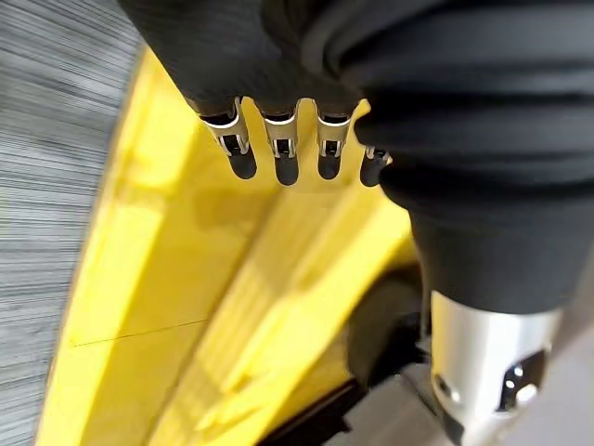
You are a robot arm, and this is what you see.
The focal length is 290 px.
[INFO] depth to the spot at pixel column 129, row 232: 55.7 centimetres
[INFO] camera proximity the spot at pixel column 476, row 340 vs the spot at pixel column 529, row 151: the spot at pixel column 529, row 151
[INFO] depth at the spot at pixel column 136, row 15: 6.5 centimetres
